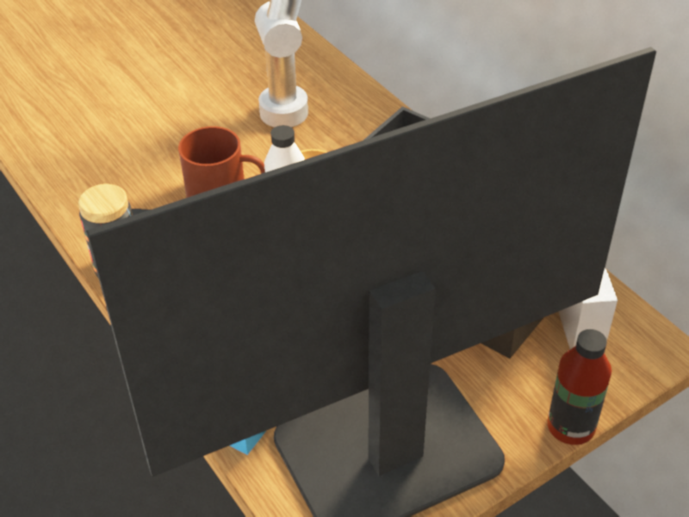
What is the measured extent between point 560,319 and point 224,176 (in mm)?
478

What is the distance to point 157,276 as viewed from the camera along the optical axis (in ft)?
2.651

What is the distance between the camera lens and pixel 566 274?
1074mm

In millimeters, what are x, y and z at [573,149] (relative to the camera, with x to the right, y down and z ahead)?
(208, -99, 943)

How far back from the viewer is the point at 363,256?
2.974 feet

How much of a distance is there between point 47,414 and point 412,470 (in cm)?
118.0

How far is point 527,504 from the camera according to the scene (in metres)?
1.926

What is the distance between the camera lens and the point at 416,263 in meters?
0.947

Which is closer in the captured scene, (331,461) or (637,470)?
(331,461)

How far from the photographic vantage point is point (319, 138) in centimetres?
153.8

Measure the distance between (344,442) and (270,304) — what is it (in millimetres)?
310

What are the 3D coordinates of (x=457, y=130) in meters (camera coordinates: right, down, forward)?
(0.094, -0.106, 0.856)

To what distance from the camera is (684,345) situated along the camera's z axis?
4.103 feet

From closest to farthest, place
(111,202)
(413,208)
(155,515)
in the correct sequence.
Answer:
(413,208) < (111,202) < (155,515)

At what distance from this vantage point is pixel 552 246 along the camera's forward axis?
1.029 metres

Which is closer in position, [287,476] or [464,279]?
[464,279]

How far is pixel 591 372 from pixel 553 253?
136 millimetres
